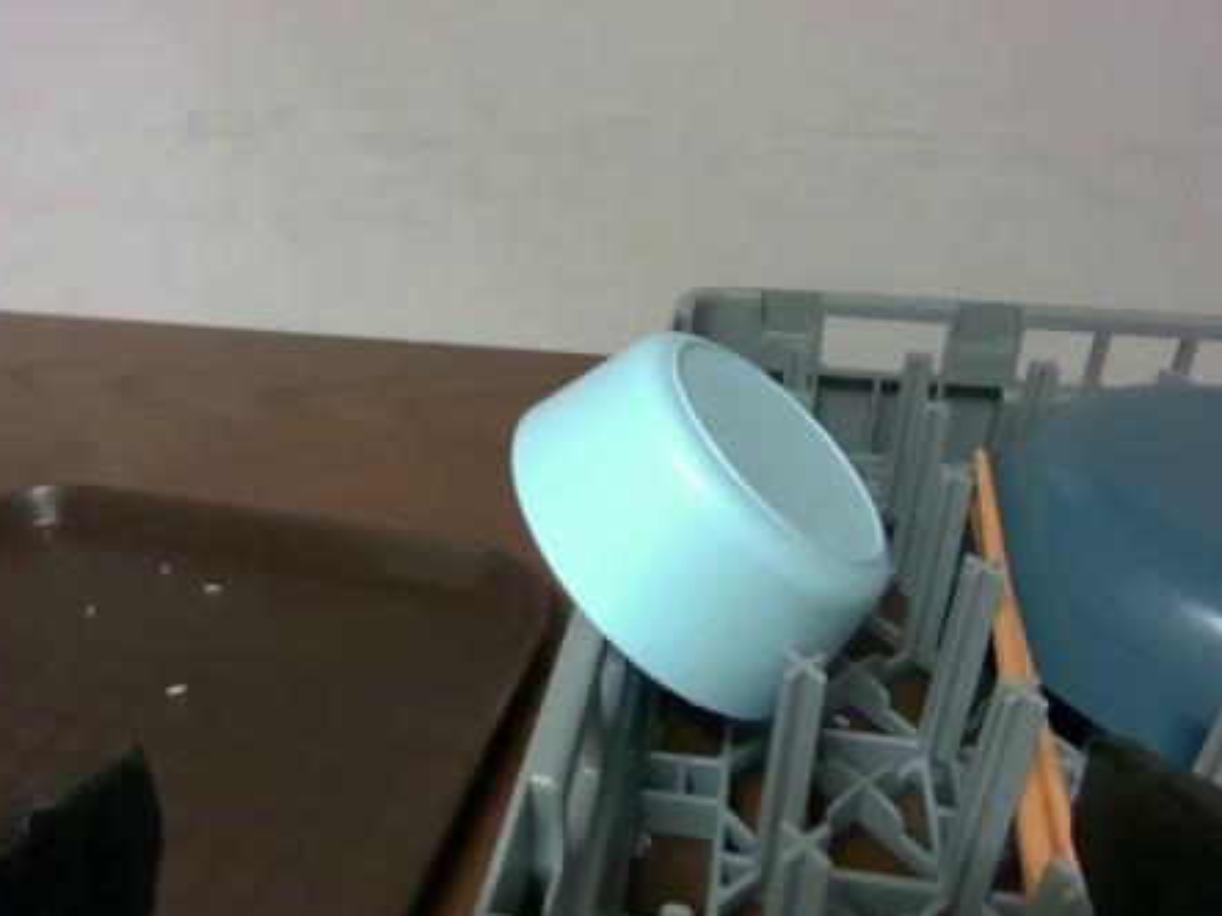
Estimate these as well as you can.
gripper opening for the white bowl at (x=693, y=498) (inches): 4.0
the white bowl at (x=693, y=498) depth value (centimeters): 21.9
